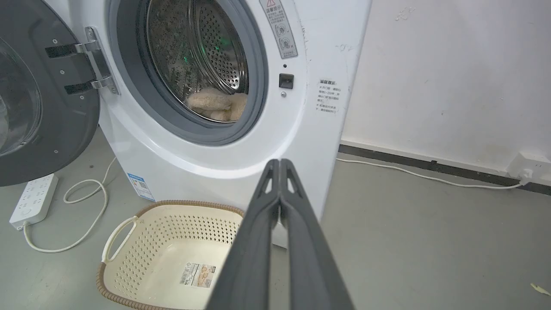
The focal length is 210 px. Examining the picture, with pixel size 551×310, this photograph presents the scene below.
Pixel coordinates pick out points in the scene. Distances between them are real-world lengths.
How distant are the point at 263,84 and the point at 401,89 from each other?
24.69 inches

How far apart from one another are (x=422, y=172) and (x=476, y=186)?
0.211 metres

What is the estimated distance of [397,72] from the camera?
2.395ft

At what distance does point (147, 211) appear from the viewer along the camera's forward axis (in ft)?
1.835

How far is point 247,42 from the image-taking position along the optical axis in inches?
13.12

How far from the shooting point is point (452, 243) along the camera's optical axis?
663 mm

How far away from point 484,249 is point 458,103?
0.487 meters

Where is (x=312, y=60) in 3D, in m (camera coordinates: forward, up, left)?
(0.302, 0.153, -0.052)

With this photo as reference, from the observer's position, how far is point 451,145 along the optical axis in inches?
31.25

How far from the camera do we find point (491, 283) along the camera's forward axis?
0.568m

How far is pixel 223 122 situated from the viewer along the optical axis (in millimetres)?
555

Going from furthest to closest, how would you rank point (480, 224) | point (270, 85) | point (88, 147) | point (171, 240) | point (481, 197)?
point (88, 147) > point (481, 197) > point (480, 224) > point (171, 240) > point (270, 85)

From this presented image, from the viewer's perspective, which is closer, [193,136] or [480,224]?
[193,136]

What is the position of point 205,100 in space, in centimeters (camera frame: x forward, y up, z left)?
(54.5, 17.3, 18.2)

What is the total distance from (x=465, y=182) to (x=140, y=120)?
116.6cm

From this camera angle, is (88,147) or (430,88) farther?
(88,147)

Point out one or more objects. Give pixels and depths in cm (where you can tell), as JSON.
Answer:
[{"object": "white multi-outlet power strip", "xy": [34, 200]}, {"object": "white wall socket", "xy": [531, 165]}, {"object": "black skirting strip", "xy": [430, 167], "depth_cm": 86.2}]

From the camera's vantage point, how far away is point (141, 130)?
55.5cm
